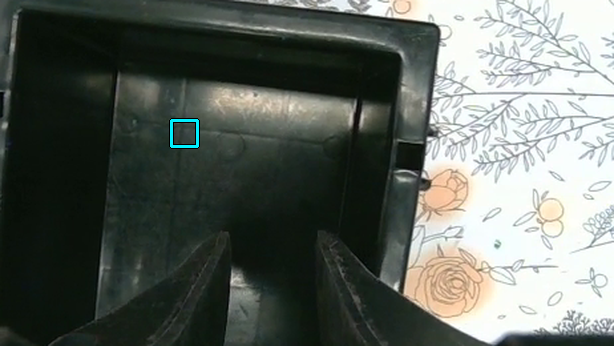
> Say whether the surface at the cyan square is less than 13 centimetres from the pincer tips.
Yes
